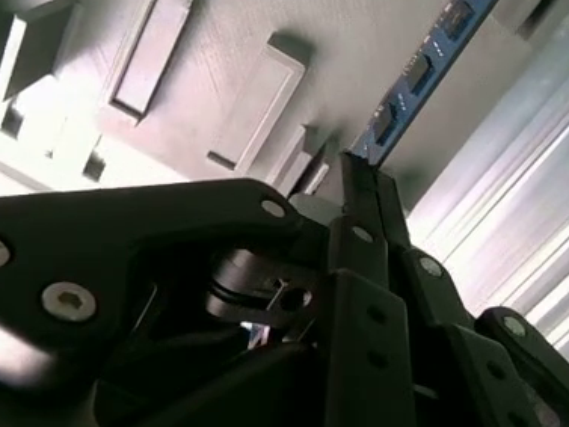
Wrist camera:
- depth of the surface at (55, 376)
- 71 mm.
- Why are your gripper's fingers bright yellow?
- They aren't; they're black.
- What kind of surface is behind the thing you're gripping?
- It is a grey, metallic-looking surface with raised and recessed rectangular shapes.
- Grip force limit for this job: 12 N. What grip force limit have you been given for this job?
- 12 N
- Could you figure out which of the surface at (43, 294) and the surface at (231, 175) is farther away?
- The surface at (231, 175).
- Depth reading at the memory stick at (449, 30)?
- 160 mm.
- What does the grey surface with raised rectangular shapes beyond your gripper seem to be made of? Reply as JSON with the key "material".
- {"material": "metal"}
